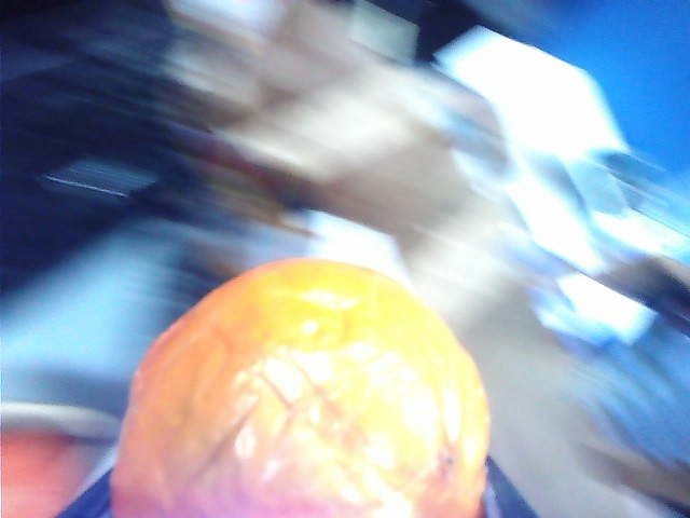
(1) If I'm looking through this camera, how far away is point 112,149? (Unit: cm) Leave out the unit.
Solution: 41.7
(2) Give the depth of point 50,277 relative to the camera. (Unit: cm) Leave out the unit.
Solution: 36.1
(3) Guess how far point 204,446 is from the lens. (Unit: cm) Leave out the unit.
Solution: 7.1
(4) What's the camera's distance to point 247,321? (Unit: cm) Leave out the unit.
Solution: 8.1
(5) Answer this for the image: point 235,365 closer to the camera than point 405,22? True or false?
Solution: True
(6) Distance of point 112,149 relative to point 247,321? (Unit: cm) Leave out the unit.
Solution: 39.9
(7) How far back from the lens is point 312,410? (Unit: cm) Leave out the unit.
Solution: 7.2
(8) Checking: how far is point 235,365 from point 312,410? (Unit: cm) Leave out the unit.
Solution: 1.4
